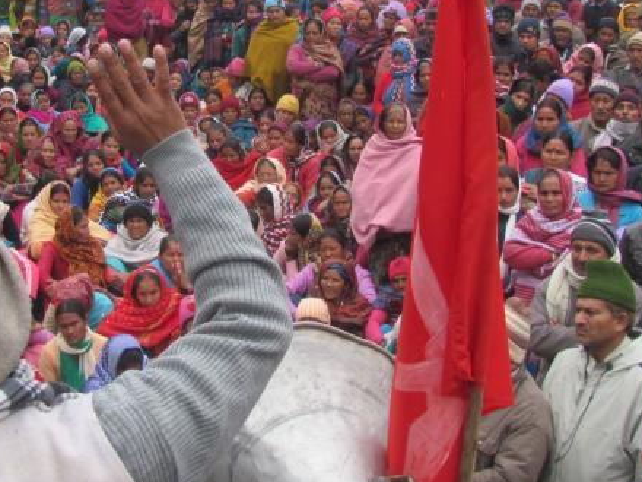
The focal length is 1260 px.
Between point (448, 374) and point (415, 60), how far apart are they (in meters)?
7.33

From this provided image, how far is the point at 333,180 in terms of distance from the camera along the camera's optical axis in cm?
702

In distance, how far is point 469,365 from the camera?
1881 mm

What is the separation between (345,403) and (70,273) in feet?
17.0

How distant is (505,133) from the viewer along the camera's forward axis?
763 cm

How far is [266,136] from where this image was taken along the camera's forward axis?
839 cm

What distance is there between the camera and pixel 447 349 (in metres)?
1.90

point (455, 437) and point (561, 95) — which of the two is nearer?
point (455, 437)

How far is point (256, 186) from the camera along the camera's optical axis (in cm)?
742

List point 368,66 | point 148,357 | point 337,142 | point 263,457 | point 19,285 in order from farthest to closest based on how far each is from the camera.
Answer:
point 368,66, point 337,142, point 148,357, point 263,457, point 19,285

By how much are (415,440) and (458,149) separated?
44cm

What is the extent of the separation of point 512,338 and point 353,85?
5957mm

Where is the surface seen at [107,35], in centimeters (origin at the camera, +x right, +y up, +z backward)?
(-204, 196, -1184)

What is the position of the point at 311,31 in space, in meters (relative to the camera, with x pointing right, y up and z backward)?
(-0.07, 1.65, -9.91)

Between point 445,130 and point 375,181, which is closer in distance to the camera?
point 445,130

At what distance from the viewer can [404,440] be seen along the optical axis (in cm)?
183

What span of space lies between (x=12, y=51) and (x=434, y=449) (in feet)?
35.0

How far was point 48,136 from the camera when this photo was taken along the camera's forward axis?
8.61 meters

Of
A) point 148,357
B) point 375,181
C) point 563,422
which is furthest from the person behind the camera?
point 375,181

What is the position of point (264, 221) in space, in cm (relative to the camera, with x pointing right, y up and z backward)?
(-32, 11, -709)

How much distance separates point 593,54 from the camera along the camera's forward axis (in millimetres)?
8234

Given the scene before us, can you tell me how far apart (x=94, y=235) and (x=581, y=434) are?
4093mm

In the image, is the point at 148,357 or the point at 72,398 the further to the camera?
the point at 148,357
